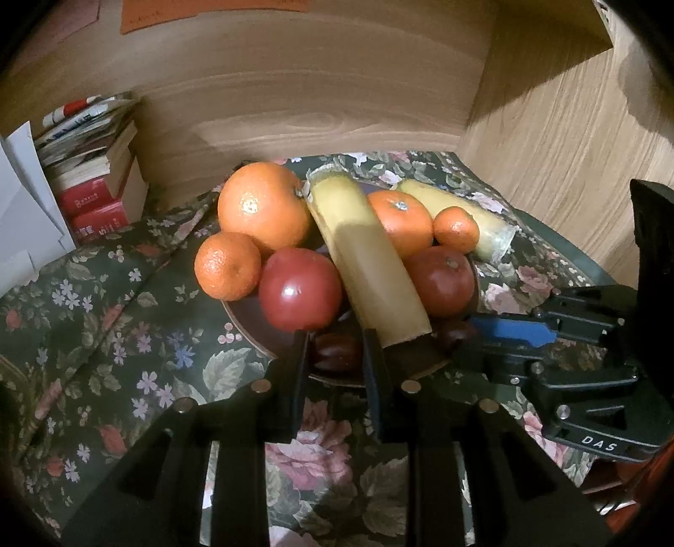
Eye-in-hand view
* **depth of pixel (130, 202) (cm):** 18.4
* **estimated depth of pixel (121, 304) (cm):** 13.7
* **excess range of pixel (256, 128) relative to pixel (474, 235) (cm):** 10.9
* **line length pixel (121, 304) to pixel (164, 196) (cm):** 16.6
* **farther of pixel (405, 306) and pixel (164, 196):** pixel (164, 196)
* **depth reading for pixel (206, 131) (cm):** 24.1
